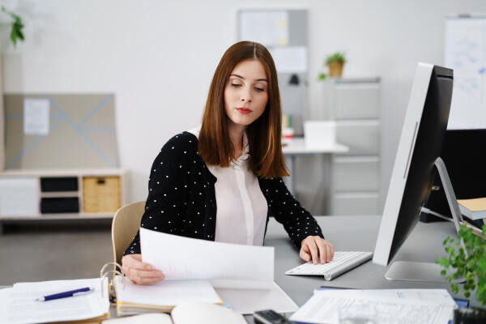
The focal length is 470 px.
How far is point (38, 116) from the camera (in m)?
4.871
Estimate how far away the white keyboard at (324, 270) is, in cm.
125.6
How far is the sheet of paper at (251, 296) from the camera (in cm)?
105.2
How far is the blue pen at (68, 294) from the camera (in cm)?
99.6
